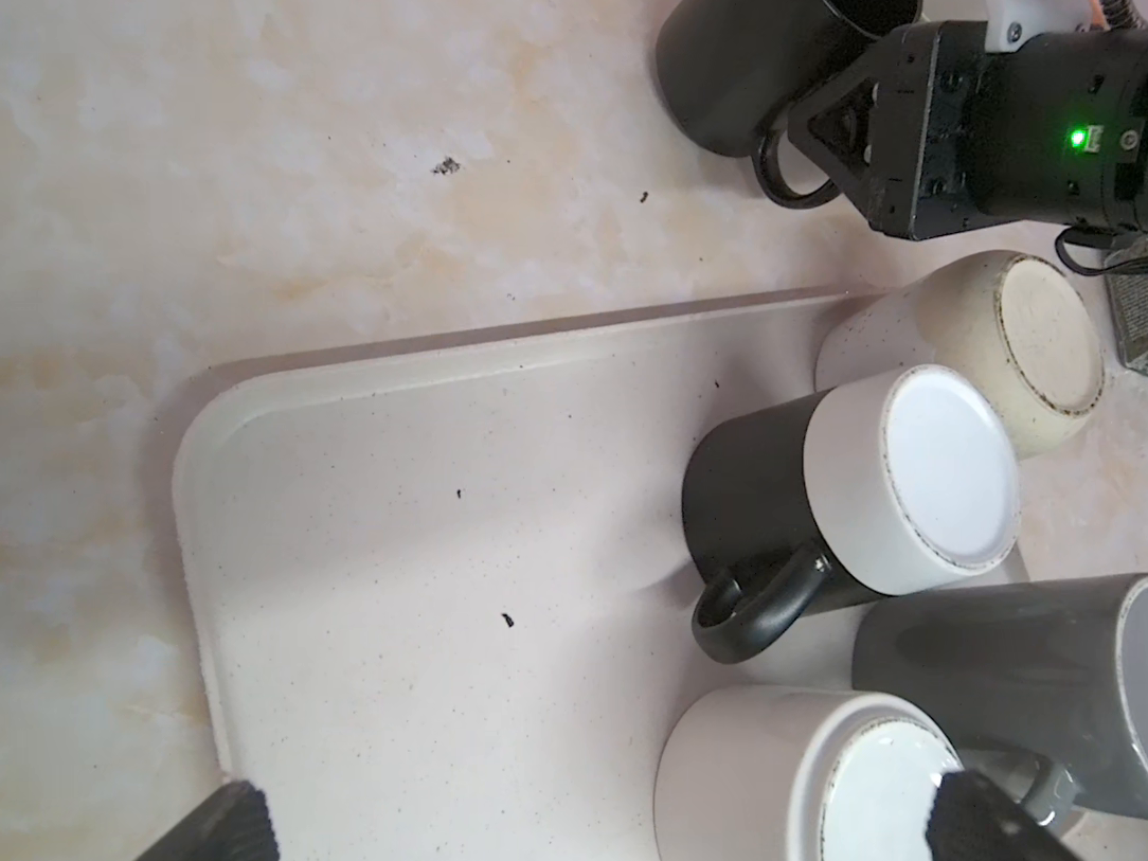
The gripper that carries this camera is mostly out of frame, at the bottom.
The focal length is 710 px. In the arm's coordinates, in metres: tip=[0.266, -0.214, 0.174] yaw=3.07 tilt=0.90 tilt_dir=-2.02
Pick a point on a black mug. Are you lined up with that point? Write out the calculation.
Black mug: pixel (779, 3)
Spot straight below the gripper: (382, 753)
Gap right in the picture ≈ 0.120 m
Gap up in the picture ≈ 0.267 m
Picture right, in the arm's axes = (cos(yaw), sin(yaw)) = (cos(3.07), sin(3.07)) = (-0.997, 0.072)
Picture up, in the arm's axes = (-sin(yaw), cos(yaw)) = (-0.072, -0.997)
Move = gap right × picture right + gap up × picture up = 0.120 × (-0.997, 0.072) + 0.267 × (-0.072, -0.997) = (-0.139, -0.258) m
Target = tip + move = (0.266, -0.214) + (-0.139, -0.258) = (0.127, -0.472) m
Distance to move = √((-0.139)² + (-0.258)²) = 0.293 m
Lined up (within 0.02 m)? 0.293 ≥ 0.02, so no
